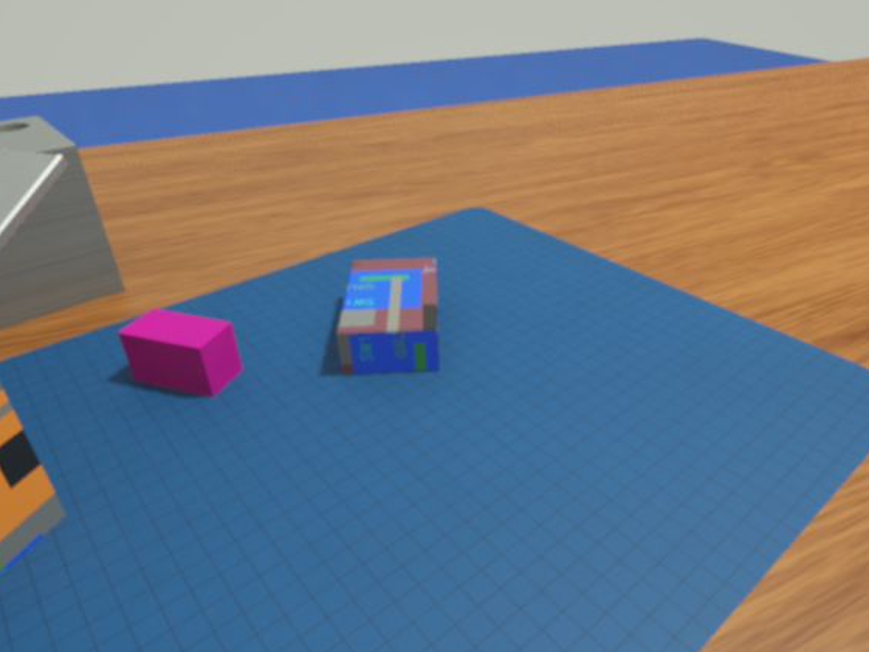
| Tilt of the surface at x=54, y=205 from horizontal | 90° |
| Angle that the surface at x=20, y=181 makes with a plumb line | 63° |
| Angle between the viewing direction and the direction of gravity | 58° |
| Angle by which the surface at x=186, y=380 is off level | 90° |
